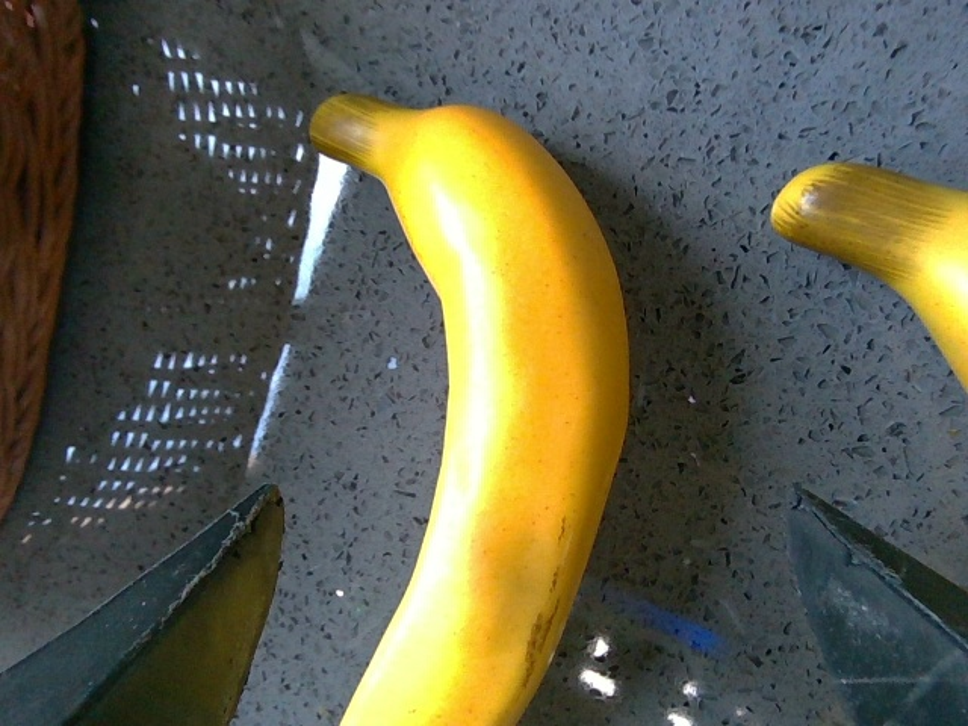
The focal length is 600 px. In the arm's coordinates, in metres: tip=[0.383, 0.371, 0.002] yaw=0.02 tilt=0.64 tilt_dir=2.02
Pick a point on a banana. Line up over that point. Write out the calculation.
Banana: pixel (505, 238)
Going straight down, the gripper lands at: (541, 497)
Error right in the picture ≈ -0.007 m
Error up in the picture ≈ 0.047 m
Picture right, in the arm's axes = (cos(yaw), sin(yaw)) = (cos(0.02), sin(0.02)) = (1.000, 0.020)
Picture up, in the arm's axes = (-sin(yaw), cos(yaw)) = (-0.020, 1.000)
Move = error right × picture right + error up × picture up = -0.007 × (1.000, 0.020) + 0.047 × (-0.020, 1.000) = (-0.008, 0.047) m
New position = tip + move = (0.383, 0.371) + (-0.008, 0.047) = (0.375, 0.418) m
Distance to move = √((-0.008)² + 0.047²) = 0.048 m
Lined up before the move (within 0.02 m)? 0.048 ≥ 0.02, so no
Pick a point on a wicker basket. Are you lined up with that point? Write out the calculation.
Wicker basket: pixel (41, 41)
Going straight down, the gripper lands at: (541, 497)
Error right in the picture ≈ -0.137 m
Error up in the picture ≈ 0.111 m
Picture right, in the arm's axes = (cos(yaw), sin(yaw)) = (cos(0.02), sin(0.02)) = (1.000, 0.020)
Picture up, in the arm's axes = (-sin(yaw), cos(yaw)) = (-0.020, 1.000)
Move = error right × picture right + error up × picture up = -0.137 × (1.000, 0.020) + 0.111 × (-0.020, 1.000) = (-0.139, 0.108) m
New position = tip + move = (0.383, 0.371) + (-0.139, 0.108) = (0.244, 0.479) m
Distance to move = √((-0.139)² + 0.108²) = 0.176 m
Lined up (within 0.02 m)? 0.176 ≥ 0.02, so no
